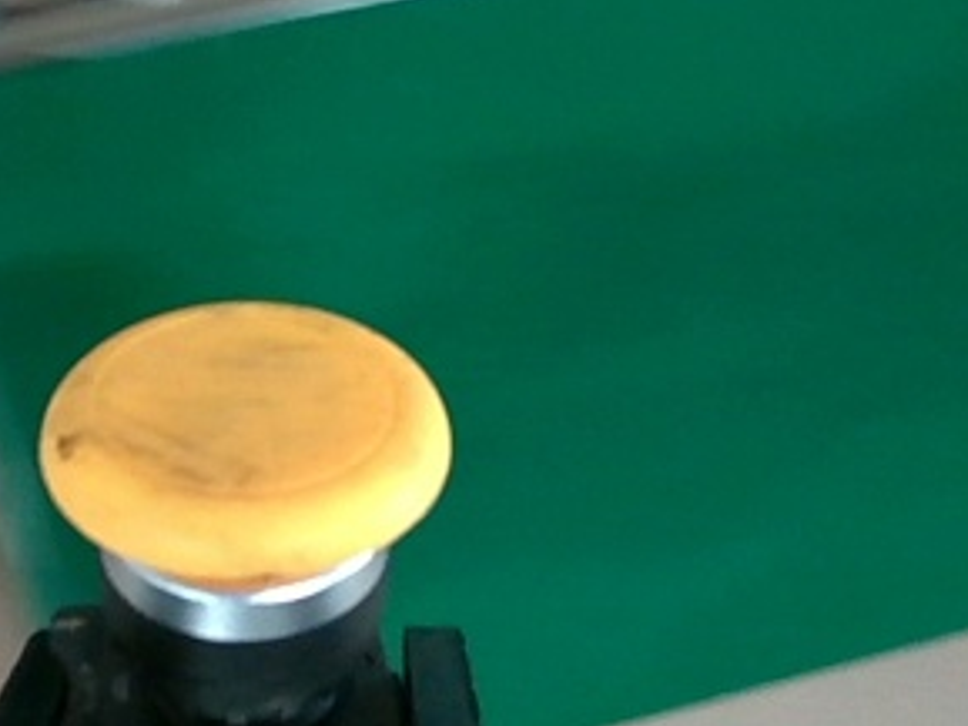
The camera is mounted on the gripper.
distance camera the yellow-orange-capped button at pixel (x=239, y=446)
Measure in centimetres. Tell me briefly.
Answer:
The camera is separated from the yellow-orange-capped button at pixel (x=239, y=446) by 12.2 cm.
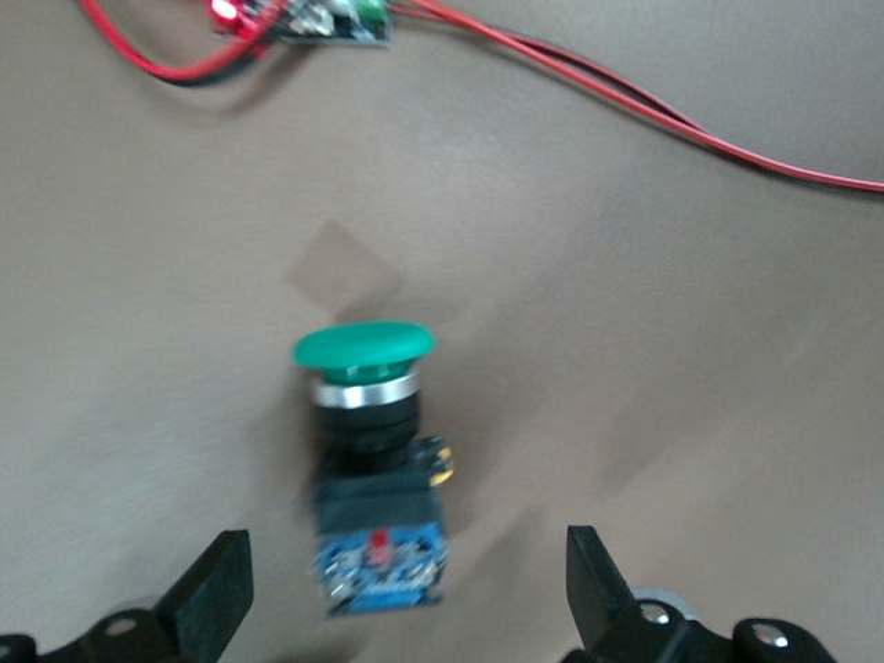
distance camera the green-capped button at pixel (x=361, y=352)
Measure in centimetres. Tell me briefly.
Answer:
The camera is separated from the green-capped button at pixel (x=361, y=352) by 13.8 cm.
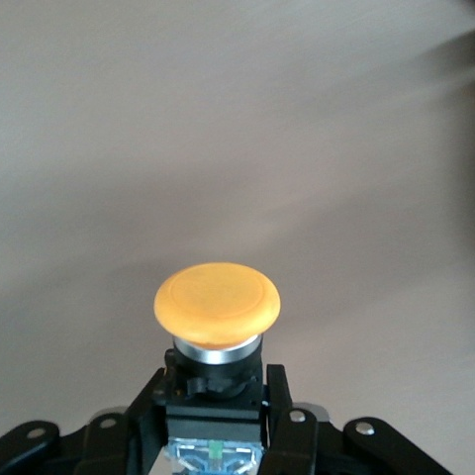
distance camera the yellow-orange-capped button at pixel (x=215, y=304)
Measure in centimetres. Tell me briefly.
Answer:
The camera is separated from the yellow-orange-capped button at pixel (x=215, y=304) by 11.8 cm.
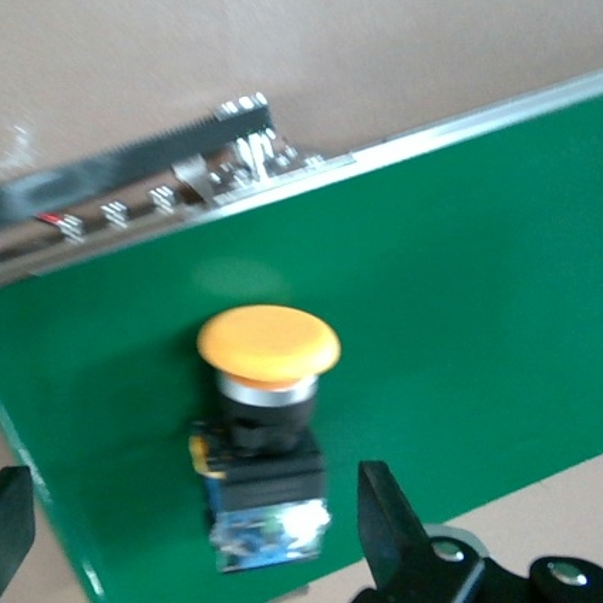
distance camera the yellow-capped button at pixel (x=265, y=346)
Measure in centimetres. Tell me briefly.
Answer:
The camera is separated from the yellow-capped button at pixel (x=265, y=346) by 16.5 cm.
